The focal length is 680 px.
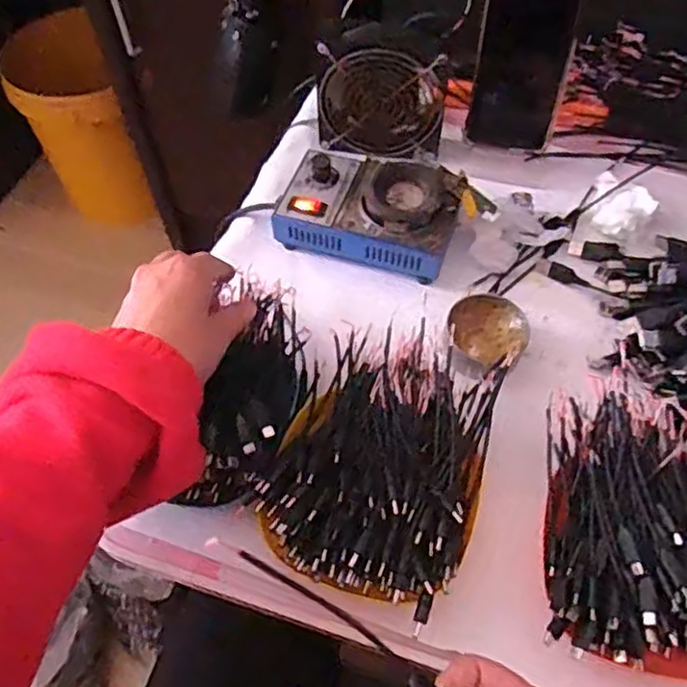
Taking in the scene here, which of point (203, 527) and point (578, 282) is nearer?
point (203, 527)

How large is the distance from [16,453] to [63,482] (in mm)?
25

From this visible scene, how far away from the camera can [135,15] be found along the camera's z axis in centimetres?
84.8

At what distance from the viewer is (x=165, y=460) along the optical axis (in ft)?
1.18

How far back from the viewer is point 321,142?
26.53 inches

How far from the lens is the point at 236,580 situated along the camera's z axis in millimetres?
448

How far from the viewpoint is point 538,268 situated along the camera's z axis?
0.59 m

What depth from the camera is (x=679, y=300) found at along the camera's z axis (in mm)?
503

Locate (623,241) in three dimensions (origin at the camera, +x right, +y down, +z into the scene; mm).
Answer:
(246, -89, 598)

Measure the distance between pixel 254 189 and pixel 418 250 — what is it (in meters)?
0.19

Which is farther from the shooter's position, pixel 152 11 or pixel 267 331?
pixel 152 11

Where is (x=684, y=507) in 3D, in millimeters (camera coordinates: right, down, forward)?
(212, 102, 423)

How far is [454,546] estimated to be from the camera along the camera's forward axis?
0.42 meters

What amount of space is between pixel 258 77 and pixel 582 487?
1.943ft

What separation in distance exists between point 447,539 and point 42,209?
49.44 inches

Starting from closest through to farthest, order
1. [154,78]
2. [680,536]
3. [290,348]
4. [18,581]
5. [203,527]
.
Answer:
[18,581]
[680,536]
[203,527]
[290,348]
[154,78]

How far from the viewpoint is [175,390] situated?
353 millimetres

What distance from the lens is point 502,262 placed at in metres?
0.58

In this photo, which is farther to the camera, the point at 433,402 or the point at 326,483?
the point at 433,402

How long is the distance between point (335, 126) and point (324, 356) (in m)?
0.24

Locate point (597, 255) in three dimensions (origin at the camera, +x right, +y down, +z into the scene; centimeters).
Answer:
(21.8, -7.6, 58.7)

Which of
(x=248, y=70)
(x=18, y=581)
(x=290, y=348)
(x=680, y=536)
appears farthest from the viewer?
(x=248, y=70)

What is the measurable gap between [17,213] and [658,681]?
1.38 metres
